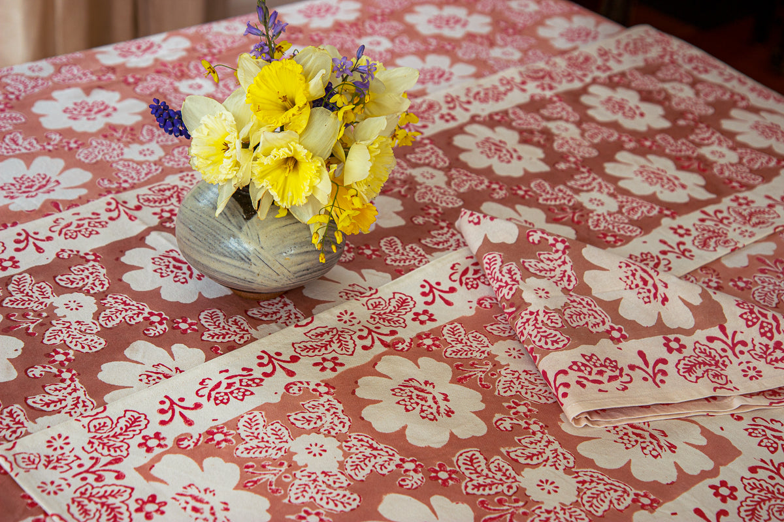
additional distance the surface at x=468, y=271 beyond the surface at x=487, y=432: 6.8in.
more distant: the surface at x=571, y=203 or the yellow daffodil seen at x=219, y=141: The surface at x=571, y=203.
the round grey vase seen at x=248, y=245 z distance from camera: 36.8in.
